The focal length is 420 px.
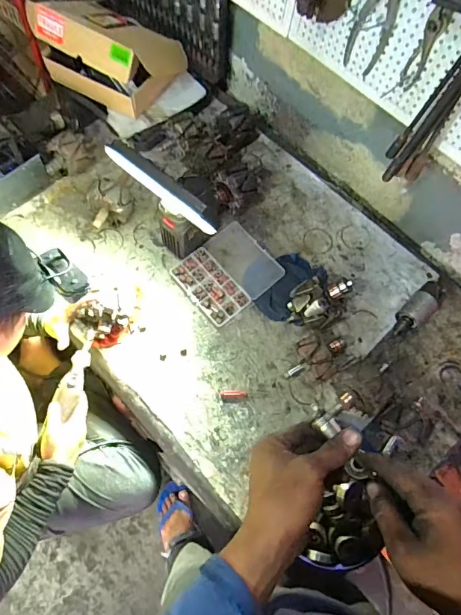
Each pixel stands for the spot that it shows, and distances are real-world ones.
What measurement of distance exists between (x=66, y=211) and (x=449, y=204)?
2.861 ft

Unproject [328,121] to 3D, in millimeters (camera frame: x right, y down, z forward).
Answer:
(229, -442, 1042)

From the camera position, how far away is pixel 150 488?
0.845 metres

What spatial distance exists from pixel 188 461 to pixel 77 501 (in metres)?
0.238

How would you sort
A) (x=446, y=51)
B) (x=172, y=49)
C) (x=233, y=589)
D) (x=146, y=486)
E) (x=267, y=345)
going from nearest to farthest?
1. (x=233, y=589)
2. (x=446, y=51)
3. (x=146, y=486)
4. (x=267, y=345)
5. (x=172, y=49)

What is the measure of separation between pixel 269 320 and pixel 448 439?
0.432 meters

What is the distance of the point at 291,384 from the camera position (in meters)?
0.895

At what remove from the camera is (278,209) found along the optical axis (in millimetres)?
1065

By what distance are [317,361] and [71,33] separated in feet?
2.992

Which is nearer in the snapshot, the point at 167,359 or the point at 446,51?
the point at 446,51

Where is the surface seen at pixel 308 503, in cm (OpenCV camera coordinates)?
(6.5, 16.6, 35.9)

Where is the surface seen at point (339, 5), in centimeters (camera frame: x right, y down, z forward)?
(19.3, -54.2, 79.3)

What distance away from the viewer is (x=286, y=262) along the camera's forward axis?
97.9 cm

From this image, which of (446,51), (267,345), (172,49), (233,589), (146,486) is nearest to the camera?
(233,589)

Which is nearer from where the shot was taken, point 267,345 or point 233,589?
point 233,589

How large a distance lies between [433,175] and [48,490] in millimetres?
971

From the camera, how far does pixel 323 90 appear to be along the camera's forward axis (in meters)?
0.989

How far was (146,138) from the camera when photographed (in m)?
1.080

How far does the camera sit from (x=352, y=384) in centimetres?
81.9

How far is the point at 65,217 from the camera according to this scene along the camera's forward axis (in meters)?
1.001

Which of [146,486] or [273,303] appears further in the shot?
[273,303]

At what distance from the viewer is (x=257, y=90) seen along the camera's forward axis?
1143 mm

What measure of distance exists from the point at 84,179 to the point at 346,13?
2.221 feet
